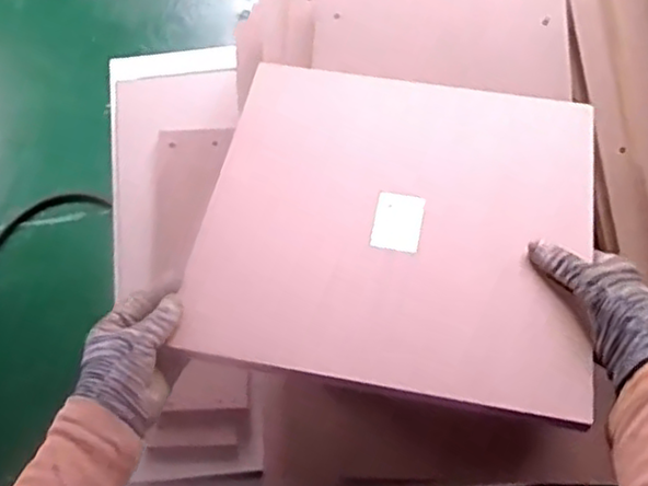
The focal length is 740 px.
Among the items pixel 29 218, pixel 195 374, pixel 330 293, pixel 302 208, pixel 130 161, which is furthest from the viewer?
pixel 29 218

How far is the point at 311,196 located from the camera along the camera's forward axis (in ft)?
2.30

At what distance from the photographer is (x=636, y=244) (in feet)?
2.62

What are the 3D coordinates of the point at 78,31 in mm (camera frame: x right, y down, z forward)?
(-646, -556, 1940)

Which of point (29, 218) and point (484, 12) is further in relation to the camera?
point (29, 218)

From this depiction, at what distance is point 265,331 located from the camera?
1.974 ft

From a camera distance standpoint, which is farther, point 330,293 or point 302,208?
point 302,208

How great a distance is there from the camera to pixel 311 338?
598 millimetres

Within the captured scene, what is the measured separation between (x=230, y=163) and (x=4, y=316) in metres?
1.18

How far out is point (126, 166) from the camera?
3.657 feet

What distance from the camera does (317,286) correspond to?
0.64m

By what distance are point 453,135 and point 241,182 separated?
224 mm

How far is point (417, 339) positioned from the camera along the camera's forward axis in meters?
0.60

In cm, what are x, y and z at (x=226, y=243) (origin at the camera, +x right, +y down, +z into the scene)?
(-8.9, 0.1, 66.7)

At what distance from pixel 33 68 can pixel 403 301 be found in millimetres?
1584

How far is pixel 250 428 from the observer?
95.3cm

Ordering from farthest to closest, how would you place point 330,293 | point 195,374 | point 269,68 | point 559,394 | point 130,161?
point 130,161, point 195,374, point 269,68, point 330,293, point 559,394

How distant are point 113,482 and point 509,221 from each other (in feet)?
1.36

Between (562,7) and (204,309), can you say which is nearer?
(204,309)

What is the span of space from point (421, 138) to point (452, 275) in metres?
0.17

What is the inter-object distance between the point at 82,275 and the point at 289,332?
126.6 cm

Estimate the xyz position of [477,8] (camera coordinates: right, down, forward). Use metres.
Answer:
(0.178, -0.271, 0.869)

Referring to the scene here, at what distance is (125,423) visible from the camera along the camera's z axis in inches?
21.48
